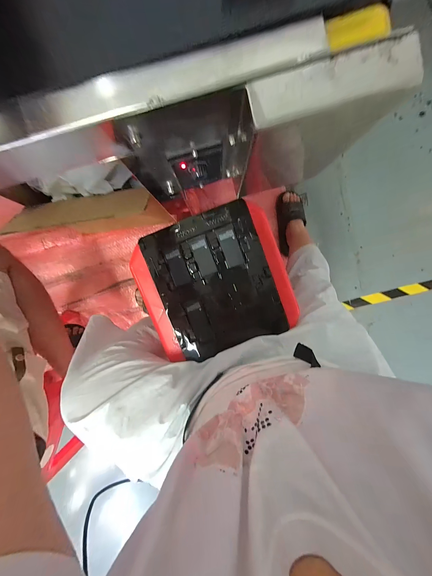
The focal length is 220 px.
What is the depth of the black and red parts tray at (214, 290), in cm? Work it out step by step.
Edges: (145, 308), (282, 257)
True size ≈ 29.1 cm
Size in pixels = √((282 - 145)² + (308 - 257)²) = 146 px
Distance from the camera = focal length × true size / size in pixels = 220 × 29.1 / 146 = 43.8 cm
